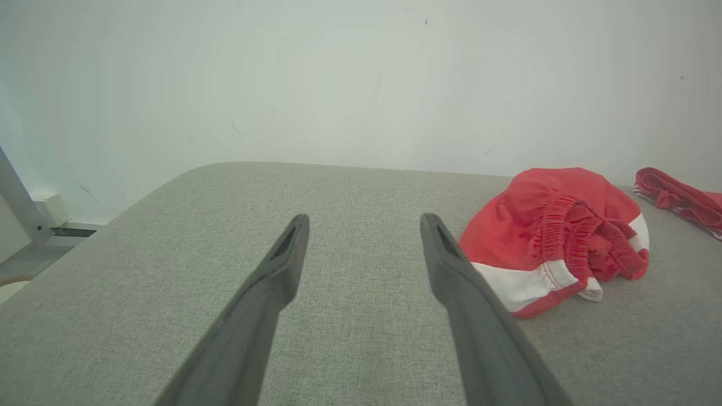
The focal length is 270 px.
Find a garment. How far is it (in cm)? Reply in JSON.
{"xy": [557, 234], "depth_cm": 21.4}
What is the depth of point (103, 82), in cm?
57.2
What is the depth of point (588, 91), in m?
0.567
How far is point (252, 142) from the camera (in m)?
0.635
